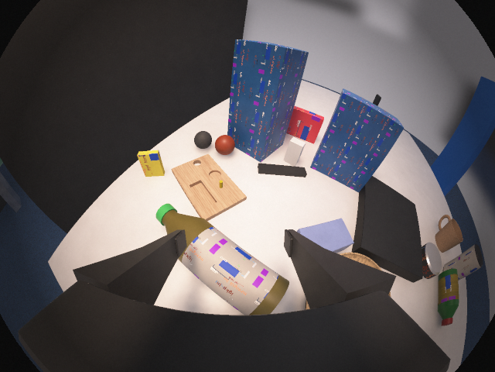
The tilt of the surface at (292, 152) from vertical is 0°.
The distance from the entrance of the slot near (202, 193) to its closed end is 0.7 cm.
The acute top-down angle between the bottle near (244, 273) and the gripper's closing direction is 38°.
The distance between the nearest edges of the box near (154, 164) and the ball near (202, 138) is 8.8 cm.
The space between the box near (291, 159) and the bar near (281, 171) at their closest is 0.9 cm.
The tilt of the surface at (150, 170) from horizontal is 90°.
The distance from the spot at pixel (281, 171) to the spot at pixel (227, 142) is 12.2 cm.
